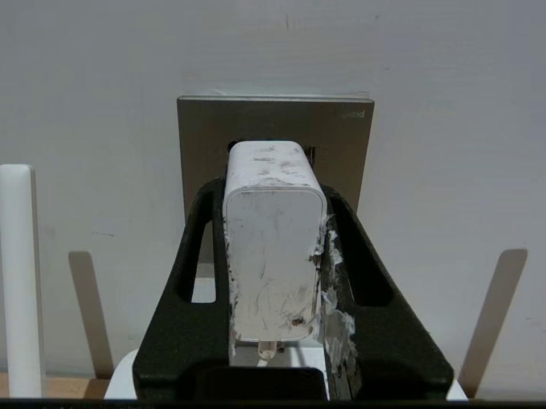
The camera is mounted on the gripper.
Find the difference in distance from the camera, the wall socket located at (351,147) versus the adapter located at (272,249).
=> 0.079 m
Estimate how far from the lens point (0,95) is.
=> 0.187 m
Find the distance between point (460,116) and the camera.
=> 0.197 m
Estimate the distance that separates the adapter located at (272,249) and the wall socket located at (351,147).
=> 0.098 m
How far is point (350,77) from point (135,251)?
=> 0.156 m
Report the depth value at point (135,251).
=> 0.222 m
